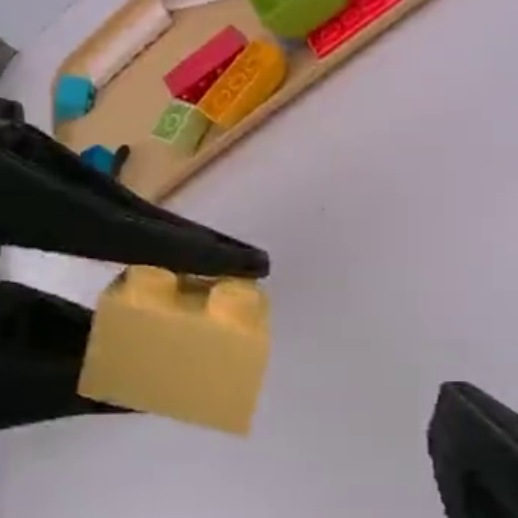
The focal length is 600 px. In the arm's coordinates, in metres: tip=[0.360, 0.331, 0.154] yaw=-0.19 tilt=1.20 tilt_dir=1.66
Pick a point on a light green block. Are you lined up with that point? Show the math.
Light green block: pixel (180, 128)
Where the gripper would land if it went straight down: (252, 437)
Error right in the picture ≈ -0.137 m
Error up in the picture ≈ 0.268 m
Picture right, in the arm's axes = (cos(yaw), sin(yaw)) = (cos(-0.19), sin(-0.19)) = (0.982, -0.189)
Picture up, in the arm's axes = (-sin(yaw), cos(yaw)) = (0.189, 0.982)
Move = error right · picture right + error up · picture up = -0.137 · (0.982, -0.189) + 0.268 · (0.189, 0.982) = (-0.084, 0.289) m
Goal = tip + move = (0.360, 0.331) + (-0.084, 0.289) = (0.276, 0.620) m
Distance to move = √((-0.084)² + 0.289²) = 0.301 m
Lined up (within 0.02 m)? 0.301 ≥ 0.02, so no
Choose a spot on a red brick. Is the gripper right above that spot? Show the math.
Red brick: pixel (356, 12)
Where the gripper would land if it went straight down: (252, 437)
Error right in the picture ≈ -0.001 m
Error up in the picture ≈ 0.301 m
Picture right, in the arm's axes = (cos(yaw), sin(yaw)) = (cos(-0.19), sin(-0.19)) = (0.982, -0.189)
Picture up, in the arm's axes = (-sin(yaw), cos(yaw)) = (0.189, 0.982)
Move = error right · picture right + error up · picture up = -0.001 · (0.982, -0.189) + 0.301 · (0.189, 0.982) = (0.056, 0.296) m
Goal = tip + move = (0.360, 0.331) + (0.056, 0.296) = (0.416, 0.627) m
Distance to move = √(0.056² + 0.296²) = 0.301 m
Lined up (within 0.02 m)? 0.301 ≥ 0.02, so no
